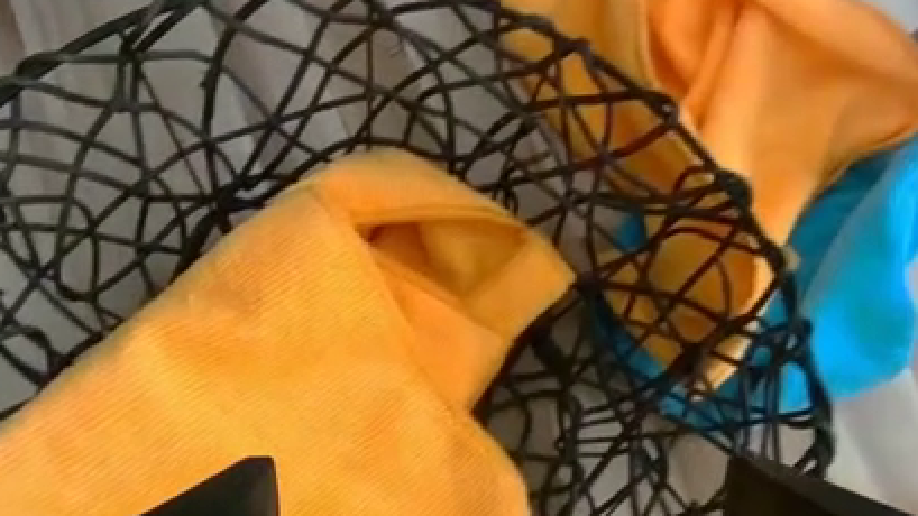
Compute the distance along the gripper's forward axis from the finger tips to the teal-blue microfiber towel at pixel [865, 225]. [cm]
It's 21.4 centimetres.
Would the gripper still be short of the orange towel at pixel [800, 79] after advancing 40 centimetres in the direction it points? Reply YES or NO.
NO
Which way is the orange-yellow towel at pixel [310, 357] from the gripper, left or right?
left
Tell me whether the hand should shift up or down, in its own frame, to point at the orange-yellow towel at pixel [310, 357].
Move the gripper down.
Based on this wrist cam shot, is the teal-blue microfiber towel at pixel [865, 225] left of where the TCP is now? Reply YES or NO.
NO
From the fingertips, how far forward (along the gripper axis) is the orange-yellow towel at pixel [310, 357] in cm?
Approximately 14.0 centimetres.
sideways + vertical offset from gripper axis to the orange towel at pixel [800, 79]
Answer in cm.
Move 16.3 centimetres to the right and 6.1 centimetres up.
